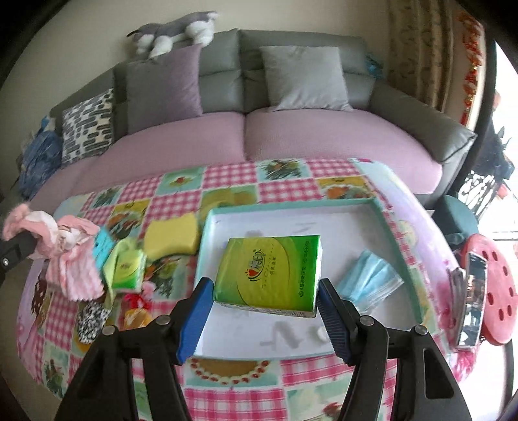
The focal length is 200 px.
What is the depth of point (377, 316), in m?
0.216
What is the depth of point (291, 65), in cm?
67.1
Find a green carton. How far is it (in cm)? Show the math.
Location: (263, 274)
Endpoints: (263, 312), (272, 237)
Span in the image = √((272 − 263)² + (312 − 237)²) = 76 px
Real span ≈ 4.4 cm
Depth = focal length × real span ÷ span in the image = 200 × 4.4 ÷ 76 = 11.6 cm
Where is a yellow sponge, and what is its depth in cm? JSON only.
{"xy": [175, 235], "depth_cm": 29.8}
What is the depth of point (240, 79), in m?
0.811
